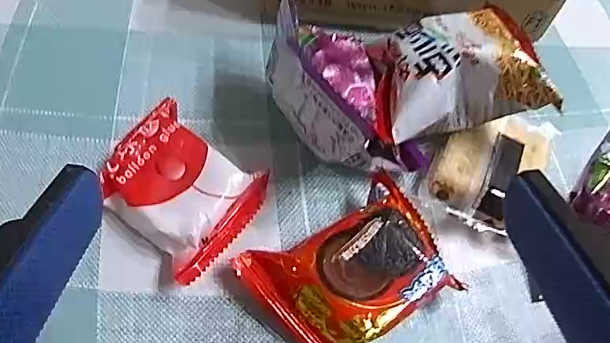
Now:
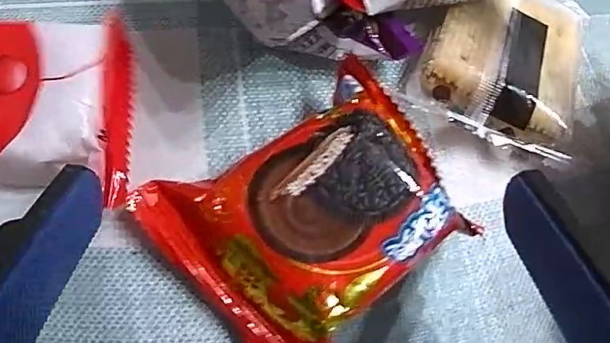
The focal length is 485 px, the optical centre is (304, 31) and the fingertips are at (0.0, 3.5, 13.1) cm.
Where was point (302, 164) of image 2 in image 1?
[351, 241]
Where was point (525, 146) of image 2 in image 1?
[501, 231]
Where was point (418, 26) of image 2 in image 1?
[427, 145]
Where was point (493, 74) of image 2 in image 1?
[480, 181]
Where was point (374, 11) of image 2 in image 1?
[399, 141]
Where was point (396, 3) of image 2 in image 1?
[414, 134]
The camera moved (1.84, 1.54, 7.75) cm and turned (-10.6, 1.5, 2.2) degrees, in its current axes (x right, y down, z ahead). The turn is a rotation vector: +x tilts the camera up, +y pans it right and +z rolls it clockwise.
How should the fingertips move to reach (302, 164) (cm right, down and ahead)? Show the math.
Match in image 1: (351, 241)
Lens distortion: too large to triangulate
Depth by eye ≈ 13.1 cm
Right of the camera = (x − centre x) × depth / focal length = (302 − 304) × 13.1 / 485 = -0.1 cm
Down from the camera = (y − centre y) × depth / focal length = (164 − 31) × 13.1 / 485 = 3.6 cm
From the fingertips = (right, down, depth) − fingertips = (-0.1, 3.6, 13.1) − (0.0, 3.5, 13.1) = (-0.1, 0.1, 0.0) cm
Between the fingers? yes
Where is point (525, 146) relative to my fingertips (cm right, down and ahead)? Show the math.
Match in image 1: (501, 231)
Lens distortion: too large to triangulate
Depth by eye ≈ 17.1 cm
Right of the camera ≈ 8.6 cm
Down from the camera ≈ 4.5 cm
From the fingertips = (right, down, depth) − fingertips = (8.6, 4.5, 17.1) − (0.0, 3.5, 13.1) = (8.6, 1.0, 4.0) cm
Between the fingers? no
